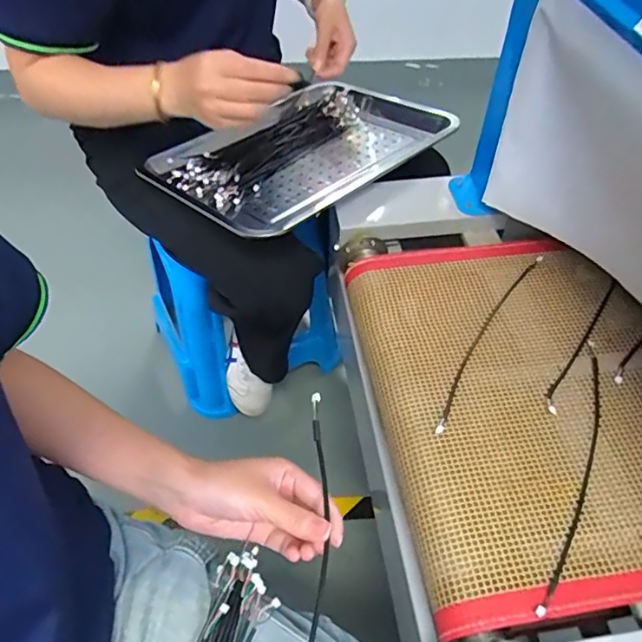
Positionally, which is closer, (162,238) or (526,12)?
(526,12)

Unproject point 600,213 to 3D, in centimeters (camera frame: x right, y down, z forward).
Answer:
(27.3, -10.5, 52.5)

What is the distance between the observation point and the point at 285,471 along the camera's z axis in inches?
15.31

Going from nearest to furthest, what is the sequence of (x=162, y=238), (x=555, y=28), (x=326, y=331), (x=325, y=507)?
1. (x=325, y=507)
2. (x=555, y=28)
3. (x=162, y=238)
4. (x=326, y=331)

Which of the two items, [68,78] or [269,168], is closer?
[68,78]

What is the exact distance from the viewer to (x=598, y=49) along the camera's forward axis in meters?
0.438

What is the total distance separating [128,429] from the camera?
39.5 centimetres

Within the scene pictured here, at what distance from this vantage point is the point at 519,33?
59.1 centimetres

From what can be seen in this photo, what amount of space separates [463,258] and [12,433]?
493 millimetres

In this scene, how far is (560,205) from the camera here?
0.566 meters

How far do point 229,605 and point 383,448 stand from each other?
0.632 ft

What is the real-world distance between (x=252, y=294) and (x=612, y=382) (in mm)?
431

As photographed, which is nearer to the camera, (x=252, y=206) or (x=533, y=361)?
(x=533, y=361)

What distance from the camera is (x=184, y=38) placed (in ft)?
2.428

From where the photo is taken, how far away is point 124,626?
1.437 feet

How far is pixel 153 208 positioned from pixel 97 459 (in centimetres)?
45.7

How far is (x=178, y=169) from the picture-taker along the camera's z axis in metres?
0.725

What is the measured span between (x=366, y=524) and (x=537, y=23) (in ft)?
2.512

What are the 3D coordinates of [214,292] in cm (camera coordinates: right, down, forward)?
(-15.2, -4.0, 76.8)

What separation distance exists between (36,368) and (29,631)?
0.188 m

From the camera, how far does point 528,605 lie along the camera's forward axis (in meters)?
0.396

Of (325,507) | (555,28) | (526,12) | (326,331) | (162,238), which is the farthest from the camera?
(326,331)

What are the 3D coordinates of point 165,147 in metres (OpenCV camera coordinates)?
(-0.221, -0.247, 0.763)
